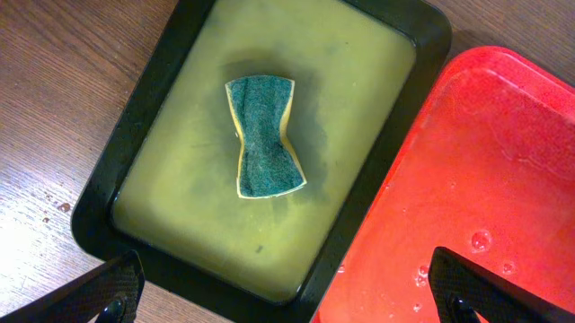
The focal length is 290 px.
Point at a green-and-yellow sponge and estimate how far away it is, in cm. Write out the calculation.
Pixel: (262, 137)
Endpoints: (259, 75), (272, 196)
Size in the image = √((272 − 259)² + (196 − 75)²) = 122 px
Real size ≈ 9.0 cm
Distance = focal length × real size ÷ size in the image = 290 × 9.0 ÷ 122 = 21.4 cm
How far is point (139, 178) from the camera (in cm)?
23.8
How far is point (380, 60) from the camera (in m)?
0.25
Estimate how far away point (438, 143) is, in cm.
25.3
